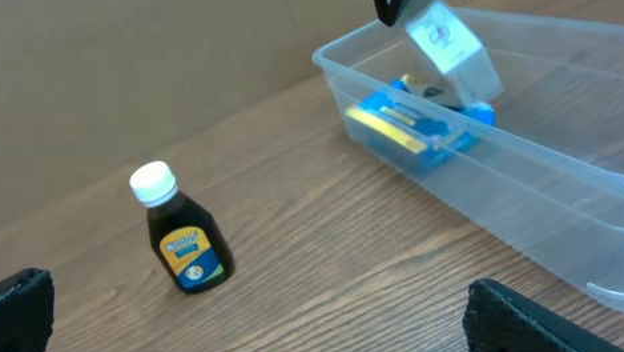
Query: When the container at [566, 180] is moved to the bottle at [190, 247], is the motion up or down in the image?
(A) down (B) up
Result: (A) down
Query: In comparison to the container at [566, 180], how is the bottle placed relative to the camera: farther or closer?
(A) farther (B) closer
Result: (A) farther
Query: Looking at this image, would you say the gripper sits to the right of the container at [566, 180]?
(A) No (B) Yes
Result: (A) No
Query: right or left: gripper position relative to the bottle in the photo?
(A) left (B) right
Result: (B) right
